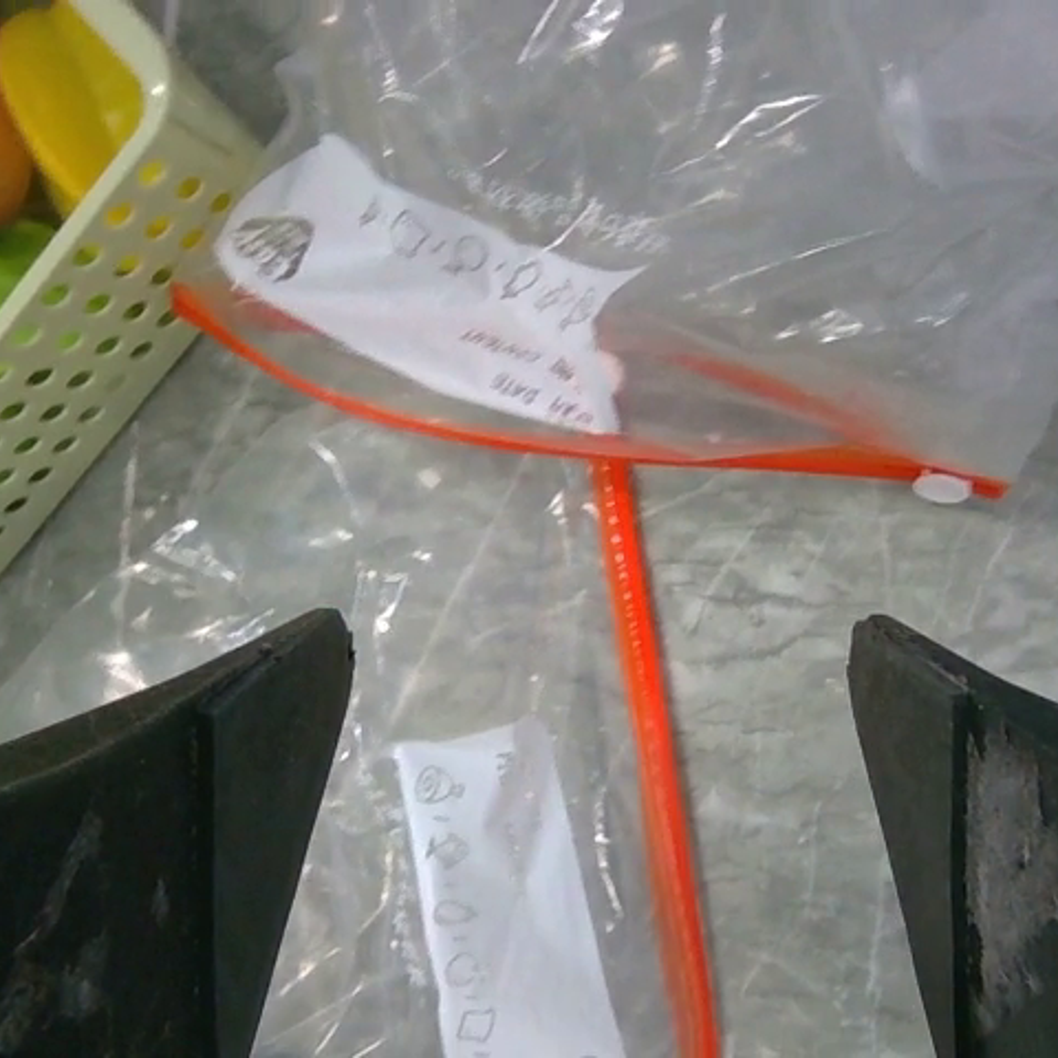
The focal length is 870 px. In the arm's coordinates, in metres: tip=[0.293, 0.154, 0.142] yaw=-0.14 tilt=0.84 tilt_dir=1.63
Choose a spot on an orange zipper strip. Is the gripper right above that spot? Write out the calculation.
Orange zipper strip: pixel (638, 627)
Where the gripper would land: (708, 551)
Gap right in the picture ≈ -0.022 m
Gap up in the picture ≈ -0.024 m
Picture right, in the arm's axes = (cos(yaw), sin(yaw)) = (cos(-0.14), sin(-0.14)) = (0.990, -0.140)
Picture up, in the arm's axes = (-sin(yaw), cos(yaw)) = (0.140, 0.990)
Move = gap right × picture right + gap up × picture up = -0.022 × (0.990, -0.140) + (-0.024) × (0.140, 0.990) = (-0.025, -0.021) m
Target = tip + move = (0.293, 0.154) + (-0.025, -0.021) = (0.268, 0.133) m
Length of the move = √((-0.025)² + (-0.021)²) = 0.033 m
Lined up (within 0.02 m)? 0.033 ≥ 0.02, so no
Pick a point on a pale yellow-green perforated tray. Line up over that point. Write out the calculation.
Pale yellow-green perforated tray: pixel (69, 358)
Where the gripper would land: (708, 551)
Gap right in the picture ≈ -0.188 m
Gap up in the picture ≈ 0.058 m
Picture right, in the arm's axes = (cos(yaw), sin(yaw)) = (cos(-0.14), sin(-0.14)) = (0.990, -0.140)
Picture up, in the arm's axes = (-sin(yaw), cos(yaw)) = (0.140, 0.990)
Move = gap right × picture right + gap up × picture up = -0.188 × (0.990, -0.140) + 0.058 × (0.140, 0.990) = (-0.178, 0.084) m
Target = tip + move = (0.293, 0.154) + (-0.178, 0.084) = (0.115, 0.238) m
Length of the move = √((-0.178)² + 0.084²) = 0.197 m
Lined up before moving (within 0.02 m)? 0.197 ≥ 0.02, so no
